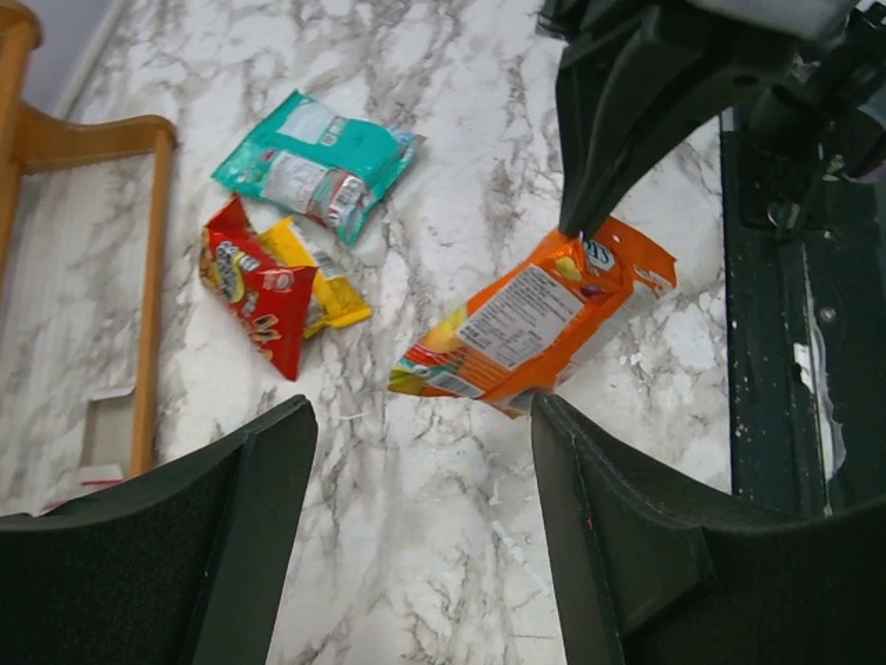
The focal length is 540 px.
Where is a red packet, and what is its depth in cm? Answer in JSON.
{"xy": [266, 291], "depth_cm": 41.1}
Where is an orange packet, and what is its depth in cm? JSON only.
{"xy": [533, 326], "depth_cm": 30.1}
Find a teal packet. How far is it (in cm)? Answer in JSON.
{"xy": [321, 165], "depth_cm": 50.9}
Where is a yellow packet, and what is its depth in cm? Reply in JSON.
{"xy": [337, 304], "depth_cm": 47.4}
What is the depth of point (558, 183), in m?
0.52
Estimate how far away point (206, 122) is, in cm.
59.5
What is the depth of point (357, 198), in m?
0.50
